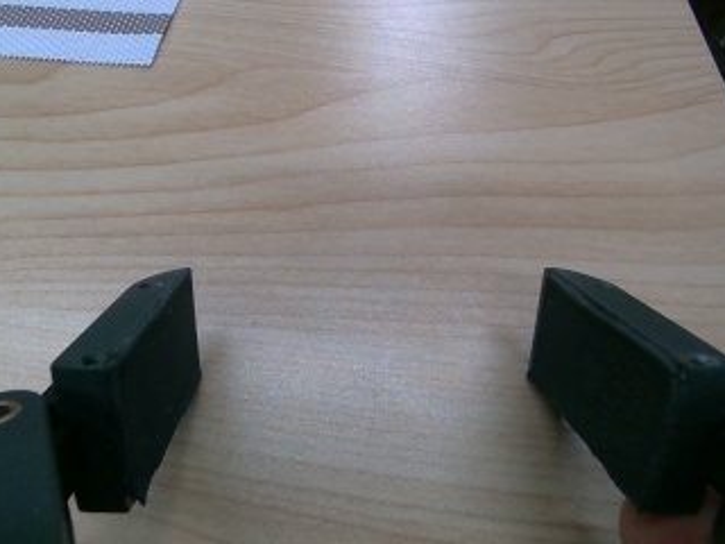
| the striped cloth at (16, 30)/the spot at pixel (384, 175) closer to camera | The spot at pixel (384, 175) |
